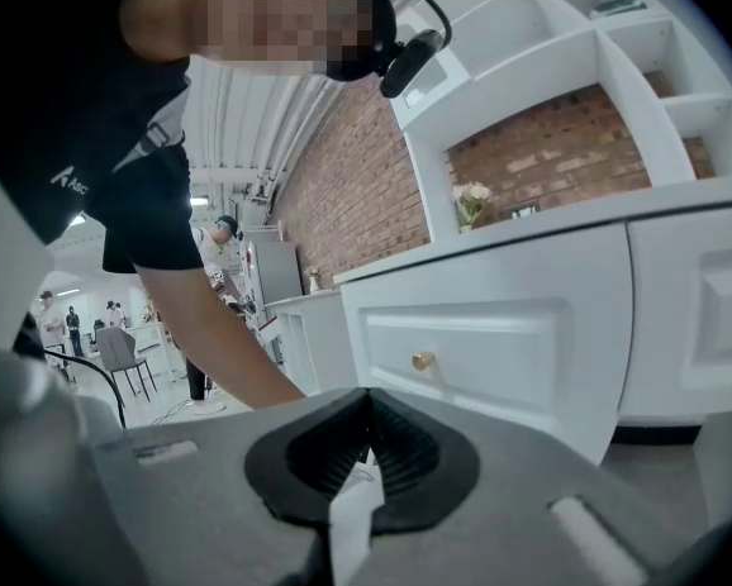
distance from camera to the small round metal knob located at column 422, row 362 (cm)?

22 centimeters.

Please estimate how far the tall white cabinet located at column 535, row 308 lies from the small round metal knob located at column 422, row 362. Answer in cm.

14 centimeters.

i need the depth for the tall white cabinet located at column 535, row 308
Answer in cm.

12 centimeters.

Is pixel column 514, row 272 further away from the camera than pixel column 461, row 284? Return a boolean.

False

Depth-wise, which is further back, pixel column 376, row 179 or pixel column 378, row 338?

Pixel column 376, row 179.

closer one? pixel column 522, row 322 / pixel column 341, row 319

Pixel column 522, row 322.

